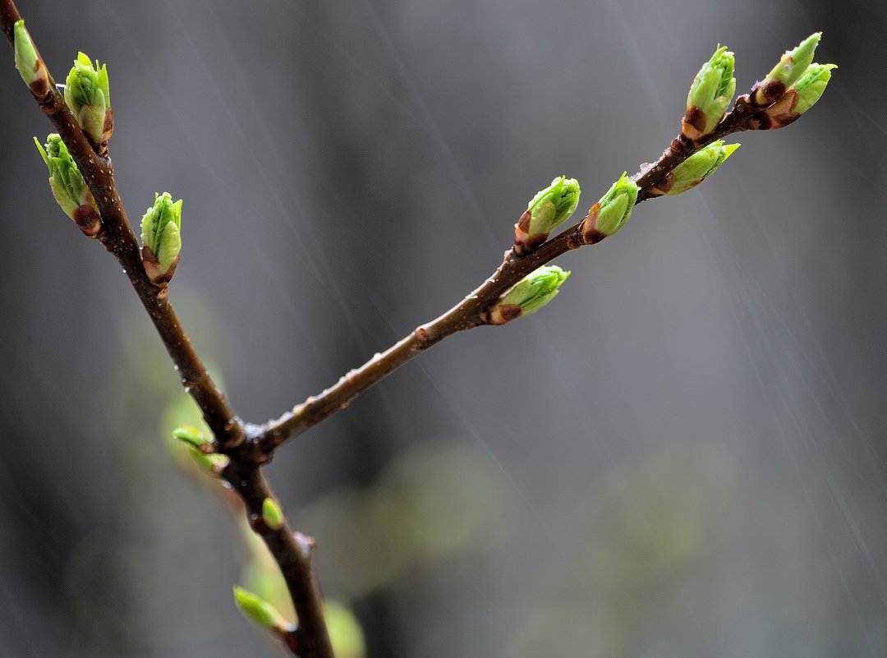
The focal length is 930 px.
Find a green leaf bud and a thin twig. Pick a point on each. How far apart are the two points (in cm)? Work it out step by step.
Green leaf bud: pixel (69, 186), depth ≈ 8.2 cm
Thin twig: pixel (477, 298), depth ≈ 8.8 cm
Offset across the image ≈ 3.7 cm
Depth offset = 8.8 − 8.2 = 0.6 cm
Total distance = √(offset across the image² + depth offset²) = √(3.7² + 0.6²) = 3.7 cm
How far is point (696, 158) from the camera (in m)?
0.084
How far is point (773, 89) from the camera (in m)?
0.081
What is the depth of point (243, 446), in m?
0.090
